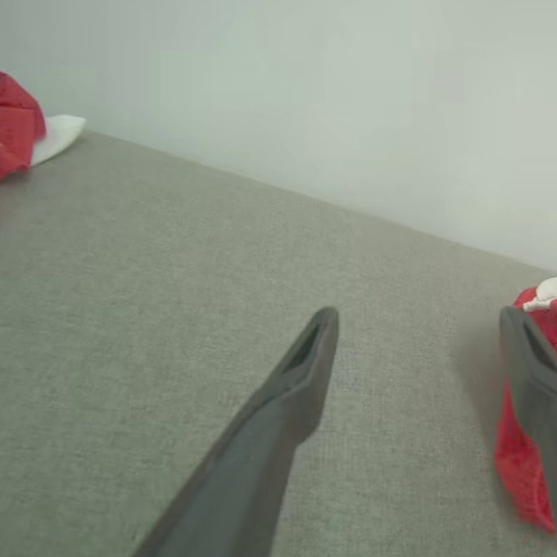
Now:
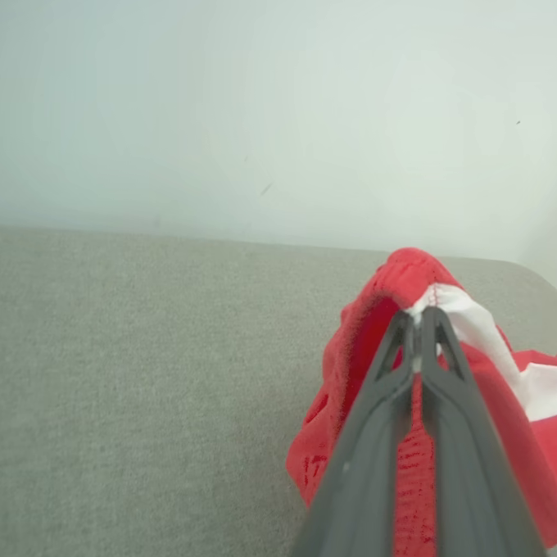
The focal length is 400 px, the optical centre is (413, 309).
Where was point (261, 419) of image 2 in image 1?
[468, 364]
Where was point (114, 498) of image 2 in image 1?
[373, 378]
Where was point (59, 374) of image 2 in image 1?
[341, 290]
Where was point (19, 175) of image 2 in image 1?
[301, 161]
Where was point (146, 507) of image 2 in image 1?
[392, 391]
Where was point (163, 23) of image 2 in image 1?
[431, 60]
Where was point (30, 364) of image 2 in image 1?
[324, 278]
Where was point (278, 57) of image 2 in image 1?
[510, 94]
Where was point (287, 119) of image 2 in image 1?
[502, 145]
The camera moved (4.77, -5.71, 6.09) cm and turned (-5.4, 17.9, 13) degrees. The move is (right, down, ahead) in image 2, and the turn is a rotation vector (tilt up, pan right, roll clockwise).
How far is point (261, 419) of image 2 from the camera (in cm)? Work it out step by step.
Match in image 1: (468, 364)
Lens distortion: small
Corrected for the turn = (468, 364) rotated by (5.4, -17.9, -13) degrees = (350, 327)
Parallax in y = 327 − 419 = -92 px
Pixels from centre = 327 − 309 = 18 px
Depth = (focal length × move down − pixels from centre × move ahead) / parallax = (400 × (-5.71) − 18 × 6.09) / (-92) = (-2284 − 109.62) / (-92) = -2393.62 / (-92) = 26.0 cm
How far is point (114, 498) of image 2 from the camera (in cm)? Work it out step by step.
Match in image 1: (373, 378)
Lens distortion: too large to triangulate
Depth by eye ≈ 18.8 cm
